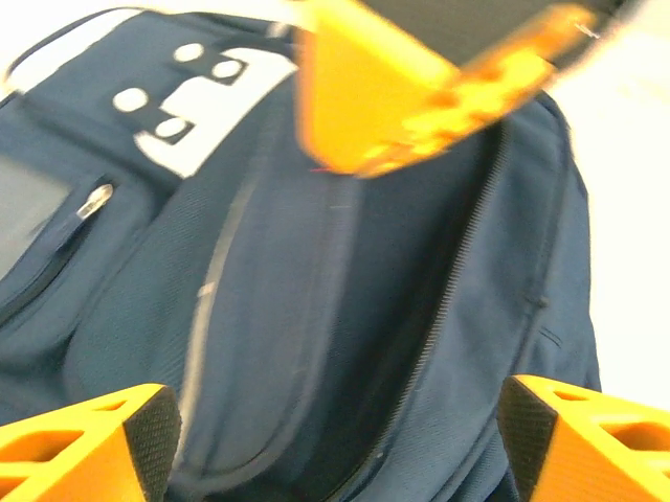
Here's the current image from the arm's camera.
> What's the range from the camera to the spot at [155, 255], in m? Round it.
0.22 m
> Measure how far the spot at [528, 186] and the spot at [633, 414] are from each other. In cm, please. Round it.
14 cm
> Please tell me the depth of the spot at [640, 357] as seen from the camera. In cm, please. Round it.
30 cm
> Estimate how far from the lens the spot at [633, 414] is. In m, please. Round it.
0.07 m
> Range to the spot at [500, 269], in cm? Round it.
19 cm
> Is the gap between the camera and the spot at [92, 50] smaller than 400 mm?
yes
